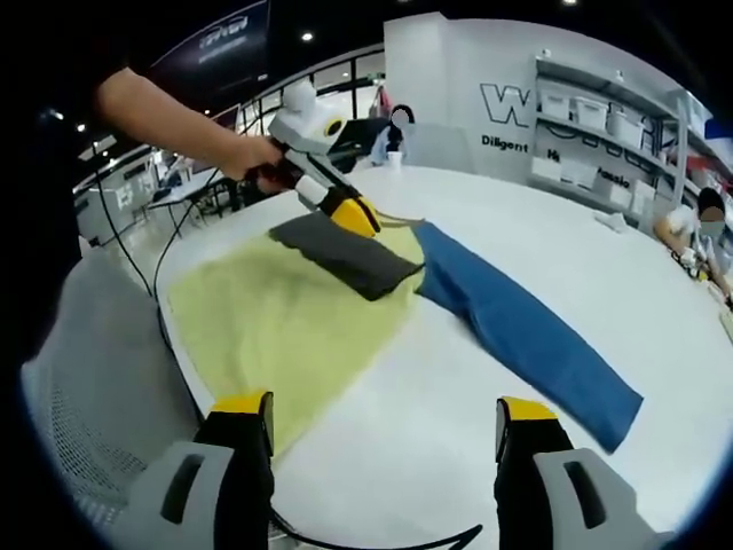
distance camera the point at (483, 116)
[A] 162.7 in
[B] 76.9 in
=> B
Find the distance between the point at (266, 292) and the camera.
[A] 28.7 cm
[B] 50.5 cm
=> A
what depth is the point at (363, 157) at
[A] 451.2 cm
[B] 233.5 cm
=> B
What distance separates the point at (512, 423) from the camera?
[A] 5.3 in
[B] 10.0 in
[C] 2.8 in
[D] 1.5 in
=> C
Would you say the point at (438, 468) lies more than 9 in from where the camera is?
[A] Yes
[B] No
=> B
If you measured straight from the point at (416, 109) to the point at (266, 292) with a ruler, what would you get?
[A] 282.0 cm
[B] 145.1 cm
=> A
